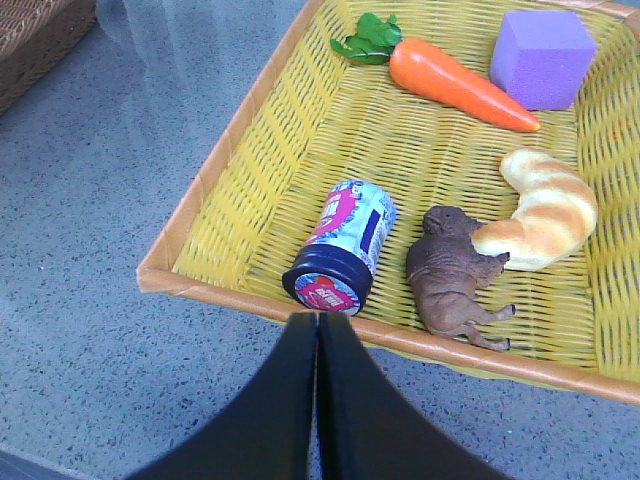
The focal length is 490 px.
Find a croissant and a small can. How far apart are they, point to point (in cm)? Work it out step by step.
Croissant: at (541, 212), depth ≈ 31.4 cm
Small can: at (342, 247), depth ≈ 27.7 cm
Difference in the image plane ≈ 13.0 cm
Depth difference = 31.4 - 27.7 = 3.7 cm
Straight-line distance = sqrt(difference in the image plane^2 + depth difference^2) = sqrt(13.0^2 + 3.7^2) = 13.5 cm
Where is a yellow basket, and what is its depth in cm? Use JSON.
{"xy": [230, 149], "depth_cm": 30.8}
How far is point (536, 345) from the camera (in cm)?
29.2
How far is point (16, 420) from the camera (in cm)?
27.6
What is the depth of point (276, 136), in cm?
35.9
